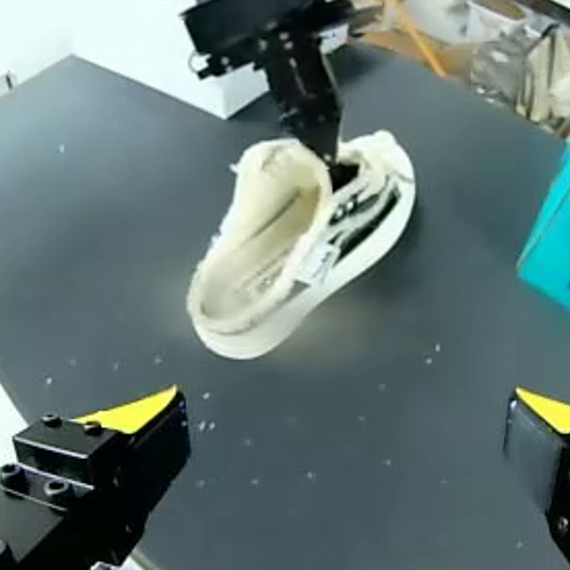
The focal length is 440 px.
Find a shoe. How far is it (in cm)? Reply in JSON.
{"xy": [263, 261], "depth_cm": 35.0}
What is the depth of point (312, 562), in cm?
23.4
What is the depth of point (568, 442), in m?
0.078
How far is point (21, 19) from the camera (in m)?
0.862
